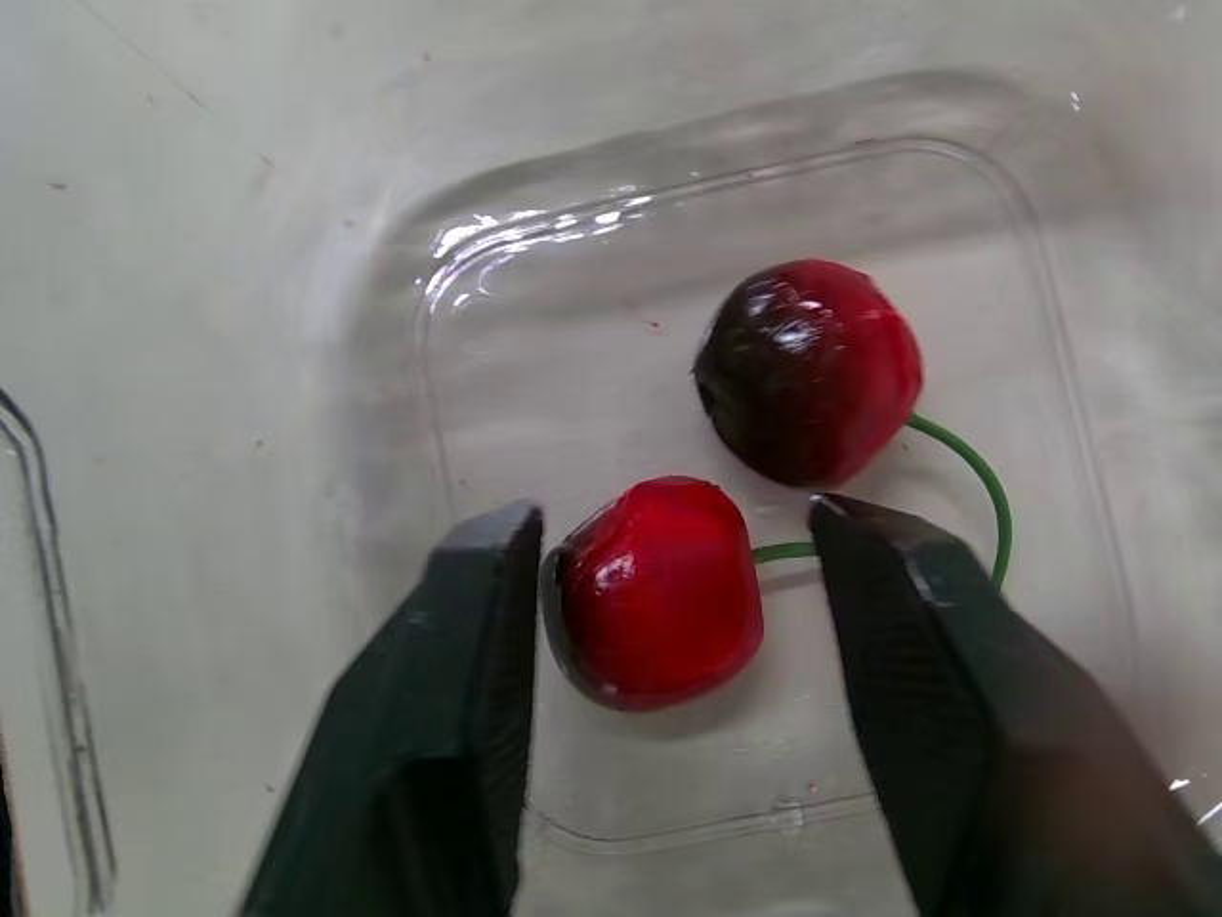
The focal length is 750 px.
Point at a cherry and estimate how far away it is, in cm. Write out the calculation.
Location: (808, 363)
Endpoints: (729, 447), (881, 294)
Size in pixels = sqrt((881 - 729)^2 + (447 - 294)^2) = 216 px
Physical size: about 3.1 cm
Distance = focal length * physical size / size in pixels = 750 * 3.1 / 216 = 10.8 cm
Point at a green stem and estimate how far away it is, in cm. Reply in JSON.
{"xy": [791, 549], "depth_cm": 11.9}
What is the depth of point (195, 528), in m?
0.12
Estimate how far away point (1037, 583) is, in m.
0.12
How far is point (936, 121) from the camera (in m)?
0.12
